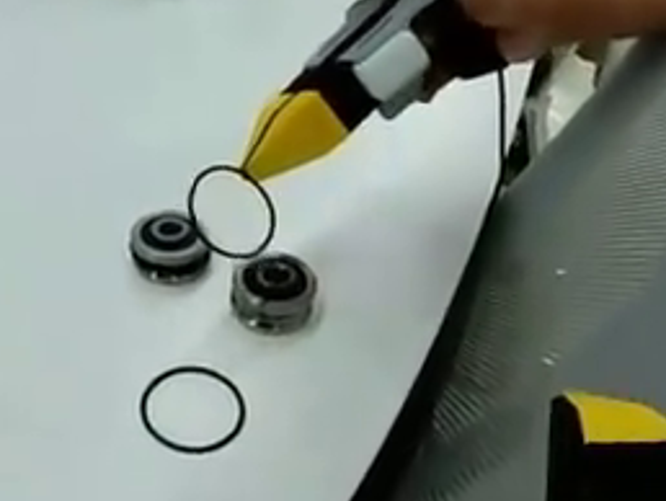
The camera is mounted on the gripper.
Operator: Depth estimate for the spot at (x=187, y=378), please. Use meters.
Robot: 0.233 m
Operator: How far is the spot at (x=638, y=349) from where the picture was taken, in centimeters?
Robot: 19.5 cm
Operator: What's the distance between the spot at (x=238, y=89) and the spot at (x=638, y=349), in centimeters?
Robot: 40.1 cm
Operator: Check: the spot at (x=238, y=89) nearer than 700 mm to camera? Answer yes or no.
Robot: Yes
